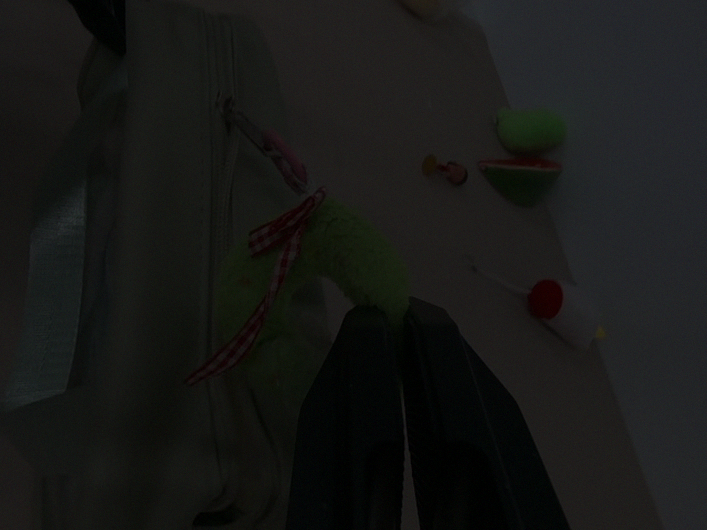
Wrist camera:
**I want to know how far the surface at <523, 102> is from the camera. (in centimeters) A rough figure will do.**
about 74 cm

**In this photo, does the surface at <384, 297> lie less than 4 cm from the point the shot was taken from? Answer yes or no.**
no

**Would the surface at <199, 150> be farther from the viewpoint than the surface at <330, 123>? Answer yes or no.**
no

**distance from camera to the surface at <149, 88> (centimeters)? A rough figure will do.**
about 14 cm

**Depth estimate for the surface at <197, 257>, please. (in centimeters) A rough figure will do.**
about 13 cm

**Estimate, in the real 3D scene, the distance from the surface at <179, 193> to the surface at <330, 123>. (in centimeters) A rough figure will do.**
about 36 cm

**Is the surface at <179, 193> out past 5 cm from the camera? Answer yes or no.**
yes

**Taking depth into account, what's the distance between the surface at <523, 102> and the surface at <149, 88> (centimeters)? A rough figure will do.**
about 75 cm

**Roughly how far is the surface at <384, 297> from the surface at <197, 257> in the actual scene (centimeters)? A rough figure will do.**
about 7 cm

